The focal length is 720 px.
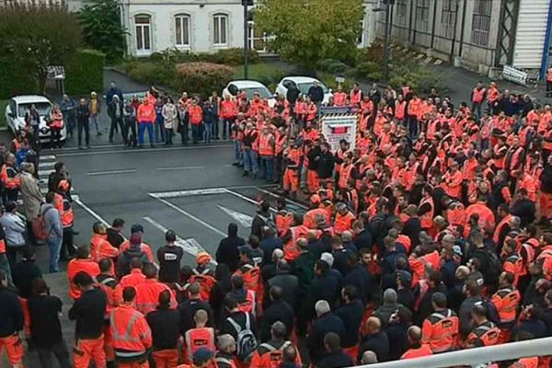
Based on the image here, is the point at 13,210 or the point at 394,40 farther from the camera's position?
the point at 394,40

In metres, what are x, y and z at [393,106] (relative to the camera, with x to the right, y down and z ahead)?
(4.19, -2.78, 25.84)

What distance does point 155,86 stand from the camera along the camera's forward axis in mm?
36906

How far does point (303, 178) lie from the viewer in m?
19.1

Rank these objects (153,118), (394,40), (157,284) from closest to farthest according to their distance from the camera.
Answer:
(157,284)
(153,118)
(394,40)

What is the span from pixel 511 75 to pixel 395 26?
15.5 metres

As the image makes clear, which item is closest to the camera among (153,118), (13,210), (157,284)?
(157,284)

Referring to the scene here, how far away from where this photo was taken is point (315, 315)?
32.0 feet

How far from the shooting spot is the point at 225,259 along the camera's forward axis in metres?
11.2

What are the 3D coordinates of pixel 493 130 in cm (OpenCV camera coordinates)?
(602, -149, 2002)

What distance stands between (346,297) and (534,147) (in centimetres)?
1026

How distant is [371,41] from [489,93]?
22496 millimetres

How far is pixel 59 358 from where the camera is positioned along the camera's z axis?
919 cm

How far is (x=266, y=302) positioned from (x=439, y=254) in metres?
2.56

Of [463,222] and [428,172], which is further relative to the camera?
[428,172]

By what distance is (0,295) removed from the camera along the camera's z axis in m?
8.62

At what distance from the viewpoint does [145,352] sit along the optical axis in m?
8.43

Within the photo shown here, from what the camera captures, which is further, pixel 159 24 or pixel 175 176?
pixel 159 24

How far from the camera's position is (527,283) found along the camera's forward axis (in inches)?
408

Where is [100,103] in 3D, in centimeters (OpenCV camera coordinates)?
(-809, -372, 3341)

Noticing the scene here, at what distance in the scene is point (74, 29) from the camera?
30.3 metres

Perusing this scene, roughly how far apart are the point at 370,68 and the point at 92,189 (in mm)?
22583

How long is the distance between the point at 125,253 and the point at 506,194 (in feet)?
24.6
